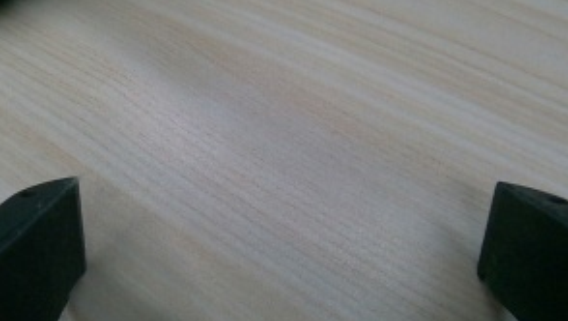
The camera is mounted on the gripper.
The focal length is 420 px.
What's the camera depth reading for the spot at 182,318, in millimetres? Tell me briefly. The depth is 91 mm.
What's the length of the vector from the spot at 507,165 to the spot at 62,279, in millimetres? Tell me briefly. About 110 mm.
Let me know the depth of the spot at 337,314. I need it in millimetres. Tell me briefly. About 95 mm from the camera.
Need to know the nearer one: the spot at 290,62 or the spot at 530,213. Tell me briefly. Closer: the spot at 530,213
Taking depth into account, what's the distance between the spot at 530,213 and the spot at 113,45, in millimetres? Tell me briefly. Somewhere around 115 mm.
